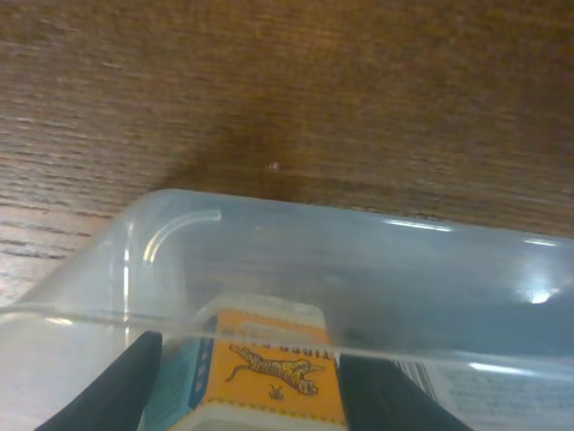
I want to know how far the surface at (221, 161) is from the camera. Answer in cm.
The camera is 11.5cm from the surface at (221, 161).
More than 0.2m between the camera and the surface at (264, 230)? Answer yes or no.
No.
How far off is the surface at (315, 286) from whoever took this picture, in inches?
That's 5.1in.
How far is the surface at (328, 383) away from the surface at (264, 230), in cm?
My estimate is 5.8cm.
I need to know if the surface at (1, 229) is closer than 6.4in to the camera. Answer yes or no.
Yes.
